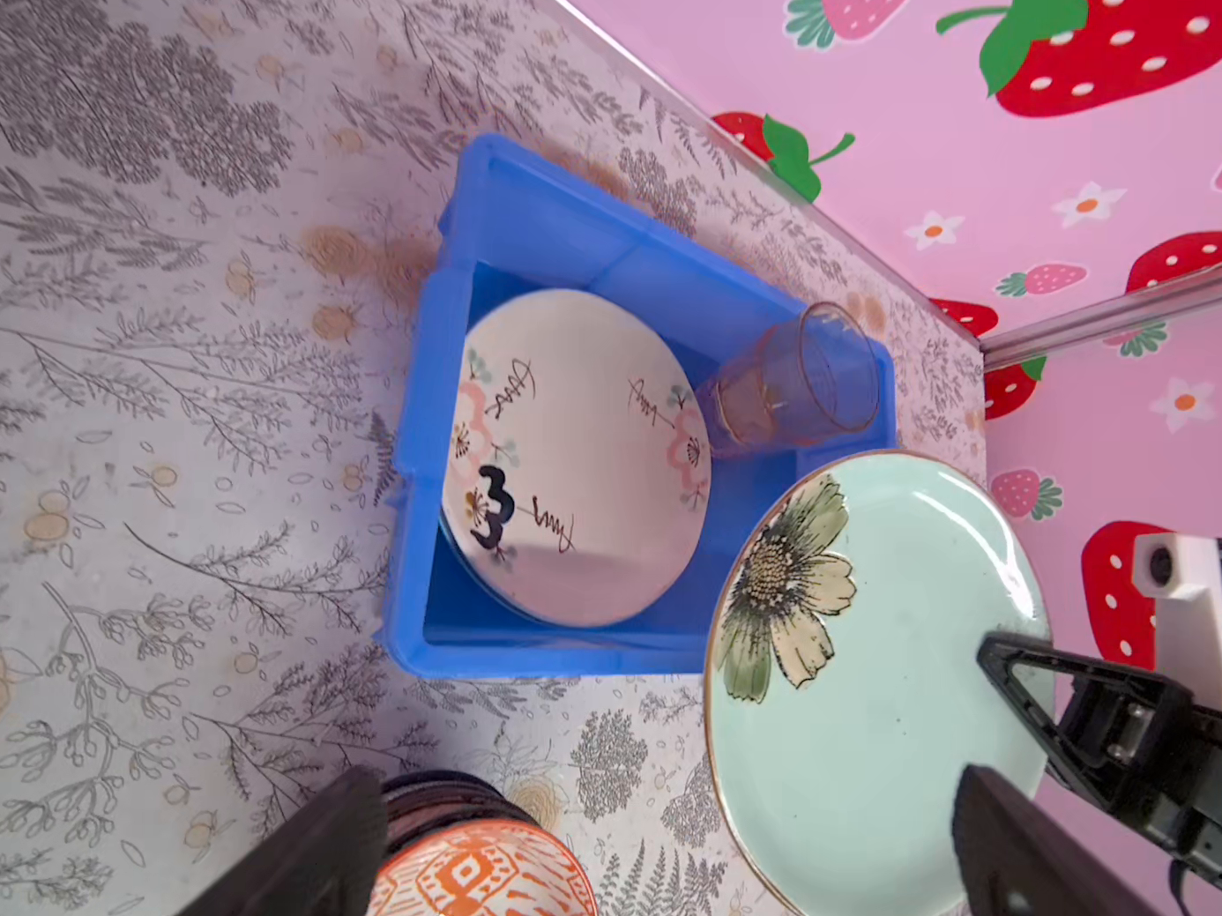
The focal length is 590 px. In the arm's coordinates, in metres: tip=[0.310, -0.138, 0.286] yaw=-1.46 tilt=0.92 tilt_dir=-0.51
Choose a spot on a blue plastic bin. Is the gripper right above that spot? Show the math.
Blue plastic bin: pixel (530, 227)
Going straight down, the gripper lands at: (341, 676)
Error right in the picture ≈ 0.062 m
Error up in the picture ≈ 0.238 m
Picture right, in the arm's axes = (cos(yaw), sin(yaw)) = (cos(-1.46), sin(-1.46)) = (0.111, -0.994)
Picture up, in the arm's axes = (-sin(yaw), cos(yaw)) = (0.994, 0.111)
Move = error right · picture right + error up · picture up = 0.062 · (0.111, -0.994) + 0.238 · (0.994, 0.111) = (0.243, -0.035) m
Target = tip + move = (0.310, -0.138) + (0.243, -0.035) = (0.553, -0.173) m
Length of the move = √(0.243² + (-0.035)²) = 0.246 m
Lined up (within 0.02 m)? 0.246 ≥ 0.02, so no
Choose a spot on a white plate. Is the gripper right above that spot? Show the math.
White plate: pixel (577, 480)
Going straight down, the gripper lands at: (341, 676)
Error right in the picture ≈ 0.118 m
Error up in the picture ≈ 0.107 m
Picture right, in the arm's axes = (cos(yaw), sin(yaw)) = (cos(-1.46), sin(-1.46)) = (0.111, -0.994)
Picture up, in the arm's axes = (-sin(yaw), cos(yaw)) = (0.994, 0.111)
Move = error right · picture right + error up · picture up = 0.118 · (0.111, -0.994) + 0.107 · (0.994, 0.111) = (0.119, -0.105) m
Target = tip + move = (0.310, -0.138) + (0.119, -0.105) = (0.429, -0.243) m
Length of the move = √(0.119² + (-0.105)²) = 0.159 m
Lined up (within 0.02 m)? 0.159 ≥ 0.02, so no
